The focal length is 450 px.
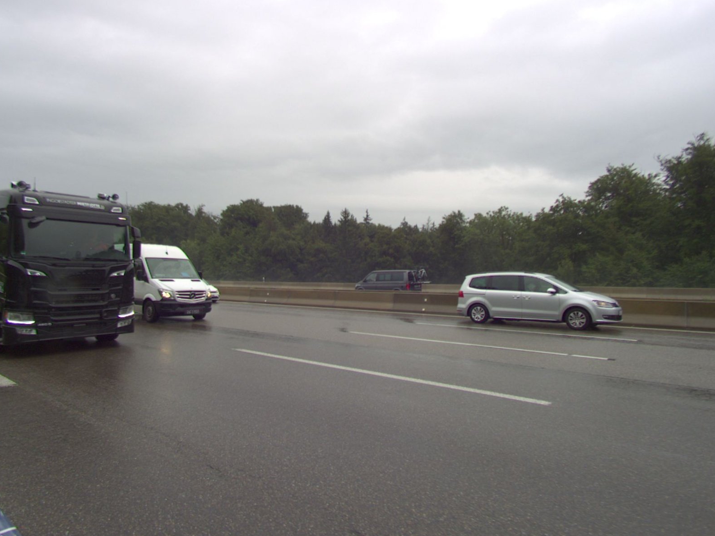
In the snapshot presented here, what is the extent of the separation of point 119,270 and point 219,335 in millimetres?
2869

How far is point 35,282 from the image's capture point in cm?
814

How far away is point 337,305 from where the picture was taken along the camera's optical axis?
22635mm

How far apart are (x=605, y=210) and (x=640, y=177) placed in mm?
6480

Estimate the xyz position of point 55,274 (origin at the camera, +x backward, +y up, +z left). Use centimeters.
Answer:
(-832, -13, 584)

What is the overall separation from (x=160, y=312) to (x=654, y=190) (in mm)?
88372

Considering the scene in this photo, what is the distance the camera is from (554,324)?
13668mm

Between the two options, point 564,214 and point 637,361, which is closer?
point 637,361

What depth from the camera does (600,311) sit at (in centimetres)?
1349

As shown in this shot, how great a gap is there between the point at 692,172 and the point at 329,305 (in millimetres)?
64220

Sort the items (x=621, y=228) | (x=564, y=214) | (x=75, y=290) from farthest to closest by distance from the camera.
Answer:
(x=621, y=228), (x=564, y=214), (x=75, y=290)

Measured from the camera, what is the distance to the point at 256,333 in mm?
12027

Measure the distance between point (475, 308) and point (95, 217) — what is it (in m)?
11.4

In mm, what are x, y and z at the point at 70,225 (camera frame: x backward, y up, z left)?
(-10375, 980, 6907)

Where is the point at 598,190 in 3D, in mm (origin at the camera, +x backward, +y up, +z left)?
(-77783, 12589, -39848)

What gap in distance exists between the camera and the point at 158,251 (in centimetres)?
1551

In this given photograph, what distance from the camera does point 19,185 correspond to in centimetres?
836

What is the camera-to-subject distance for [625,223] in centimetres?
7163

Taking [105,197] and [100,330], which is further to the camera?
[105,197]

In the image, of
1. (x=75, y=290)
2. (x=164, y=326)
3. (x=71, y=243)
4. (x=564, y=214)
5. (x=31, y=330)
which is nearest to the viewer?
(x=31, y=330)

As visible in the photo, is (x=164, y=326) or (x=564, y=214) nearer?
(x=164, y=326)

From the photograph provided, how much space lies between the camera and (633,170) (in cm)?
7593

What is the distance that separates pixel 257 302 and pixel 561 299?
57.6ft
